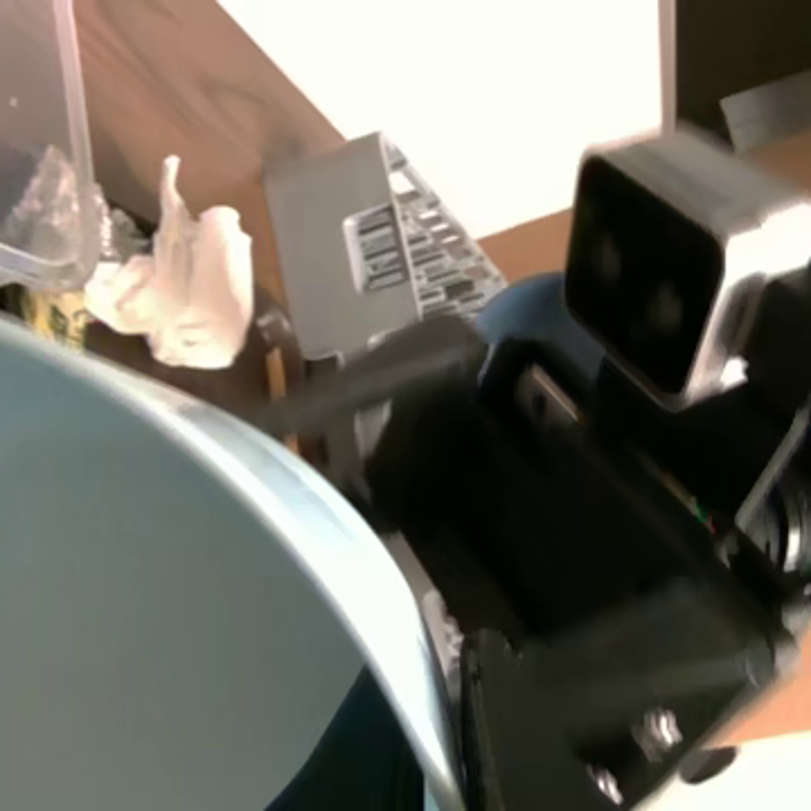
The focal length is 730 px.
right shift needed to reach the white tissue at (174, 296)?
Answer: No
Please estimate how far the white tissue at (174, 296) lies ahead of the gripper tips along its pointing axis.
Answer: 11.4 inches
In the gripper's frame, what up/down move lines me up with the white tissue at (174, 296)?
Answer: 1.7 inches down
